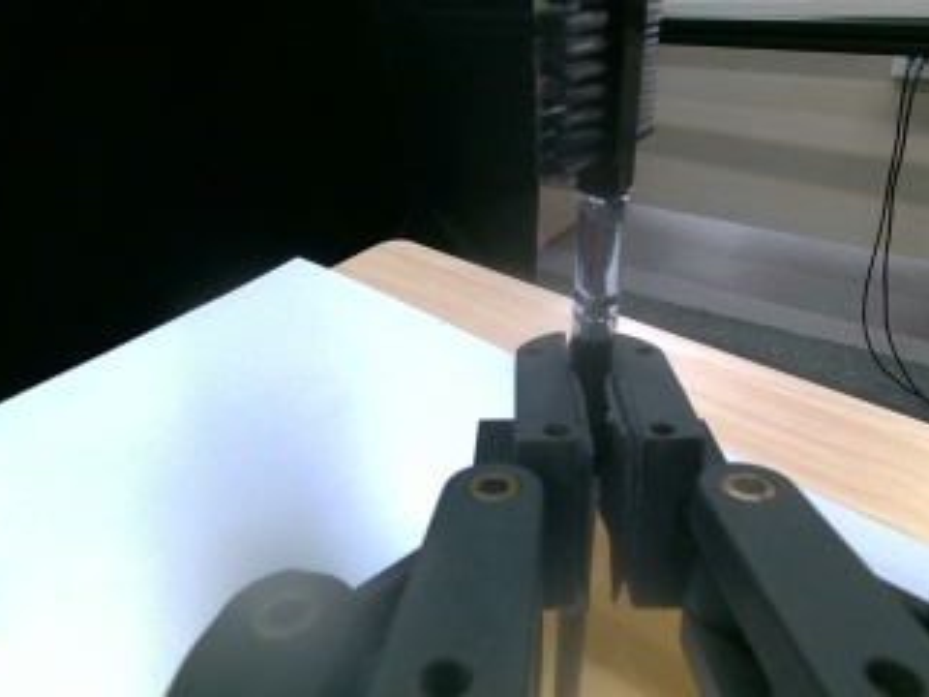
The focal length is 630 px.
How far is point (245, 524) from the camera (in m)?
0.31
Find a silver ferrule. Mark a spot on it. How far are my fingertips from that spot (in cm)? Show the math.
Where the fingertips would meet: pixel (579, 395), depth ≈ 11.2 cm
Silver ferrule: pixel (602, 210), depth ≈ 8.5 cm
Ahead = object depth − fingertip depth = 8.5 − 11.2 = -2.7 cm
Right of the fingertips ≈ 0.1 cm
Down from the fingertips ≈ -2.7 cm
Total distance = √(ahead² + right² + down²) = √((-2.7)² + 0.1² + (-2.7)²) = 3.8 cm
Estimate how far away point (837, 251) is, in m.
1.34
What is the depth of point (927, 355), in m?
1.34
